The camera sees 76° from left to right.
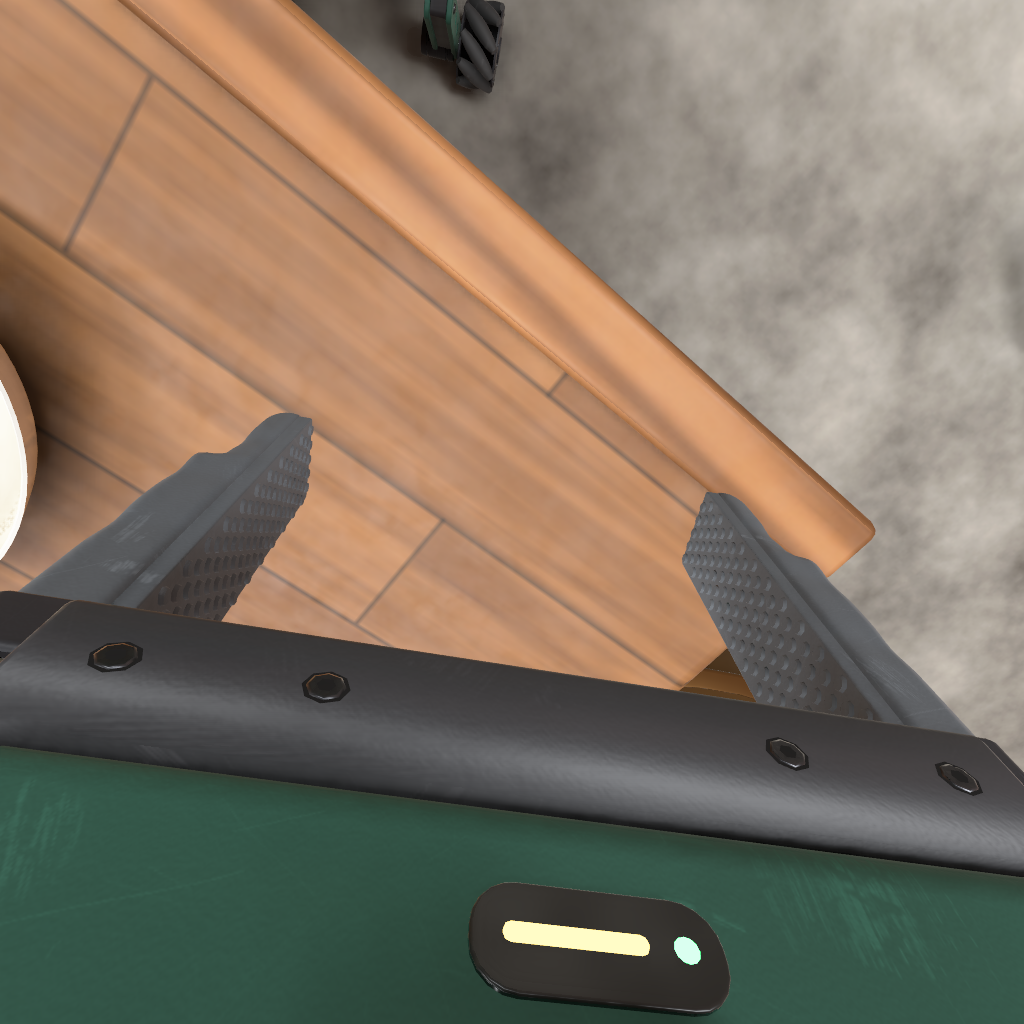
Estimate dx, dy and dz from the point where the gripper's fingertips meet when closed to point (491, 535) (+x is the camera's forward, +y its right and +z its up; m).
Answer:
(0.308, -0.014, -0.023)

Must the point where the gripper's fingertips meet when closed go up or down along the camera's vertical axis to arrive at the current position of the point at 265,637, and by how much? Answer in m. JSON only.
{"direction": "down", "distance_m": 0.019}

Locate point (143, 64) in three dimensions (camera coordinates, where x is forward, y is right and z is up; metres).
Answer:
(0.368, -0.209, 0.253)

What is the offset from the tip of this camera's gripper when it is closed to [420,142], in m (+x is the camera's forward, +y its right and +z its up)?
(0.192, -0.052, 0.209)

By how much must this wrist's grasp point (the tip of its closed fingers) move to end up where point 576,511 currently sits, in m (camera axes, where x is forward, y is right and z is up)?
(0.301, 0.050, -0.005)

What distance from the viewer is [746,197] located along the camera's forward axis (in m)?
1.18

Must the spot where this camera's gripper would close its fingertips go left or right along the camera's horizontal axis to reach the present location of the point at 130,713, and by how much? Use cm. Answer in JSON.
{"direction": "left", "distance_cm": 3.3}

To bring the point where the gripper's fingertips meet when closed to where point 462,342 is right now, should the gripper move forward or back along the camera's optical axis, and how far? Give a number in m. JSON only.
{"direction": "forward", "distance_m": 0.249}

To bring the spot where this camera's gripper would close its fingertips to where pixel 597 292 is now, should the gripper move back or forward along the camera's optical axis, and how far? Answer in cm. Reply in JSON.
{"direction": "forward", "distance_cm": 22.8}

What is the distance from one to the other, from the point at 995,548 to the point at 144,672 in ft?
5.99

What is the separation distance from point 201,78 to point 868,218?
3.970 feet

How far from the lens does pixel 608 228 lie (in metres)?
1.20

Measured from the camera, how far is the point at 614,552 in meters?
0.50

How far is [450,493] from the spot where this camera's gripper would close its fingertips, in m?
0.30

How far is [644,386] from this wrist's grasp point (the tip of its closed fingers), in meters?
0.28

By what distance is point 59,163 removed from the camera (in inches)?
15.27

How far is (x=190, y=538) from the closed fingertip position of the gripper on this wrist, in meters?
0.09

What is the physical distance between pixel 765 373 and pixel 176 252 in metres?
1.16

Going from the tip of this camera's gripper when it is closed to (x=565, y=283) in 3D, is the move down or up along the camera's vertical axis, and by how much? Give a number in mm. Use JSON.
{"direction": "up", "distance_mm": 139}

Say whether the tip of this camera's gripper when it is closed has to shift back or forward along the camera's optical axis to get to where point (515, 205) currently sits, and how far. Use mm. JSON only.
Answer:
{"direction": "forward", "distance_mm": 211}
